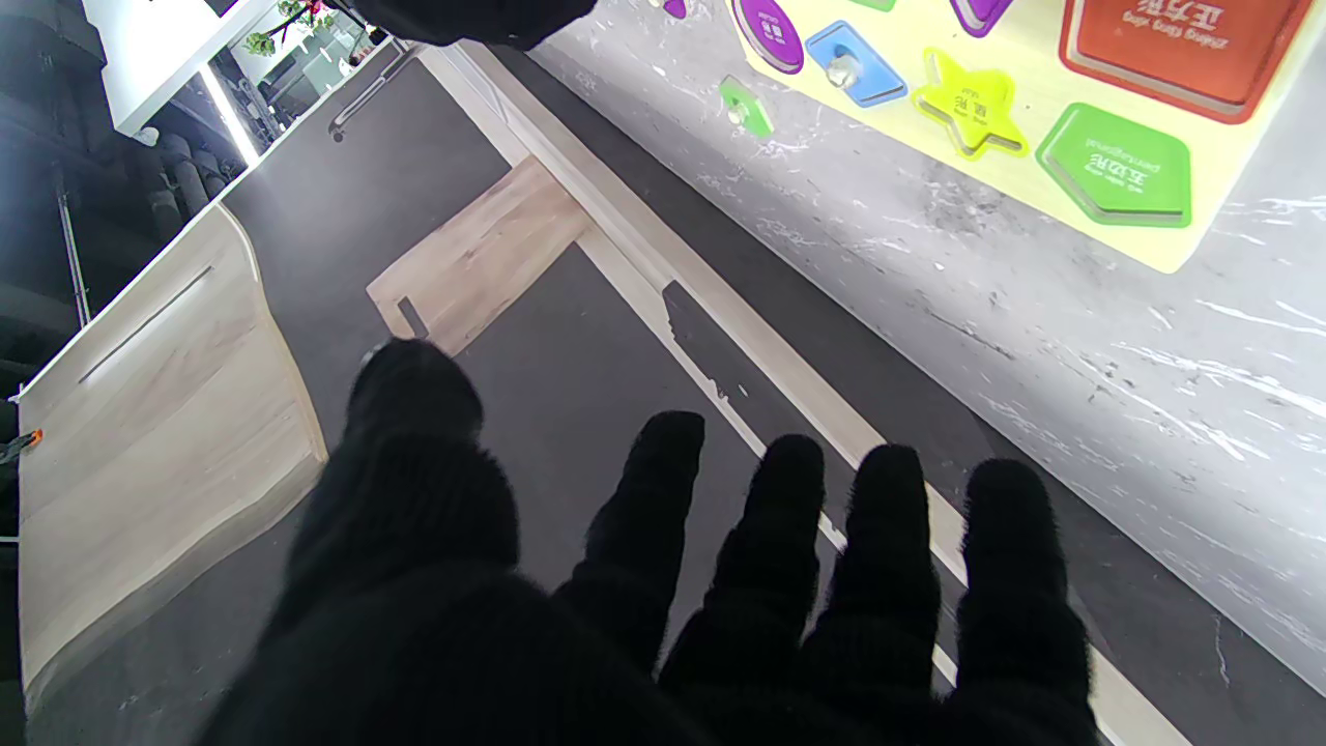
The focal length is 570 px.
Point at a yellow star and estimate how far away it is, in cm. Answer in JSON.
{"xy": [964, 99], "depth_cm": 20.4}
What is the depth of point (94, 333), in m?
1.072
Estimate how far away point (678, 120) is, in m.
0.525
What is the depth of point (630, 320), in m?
0.668
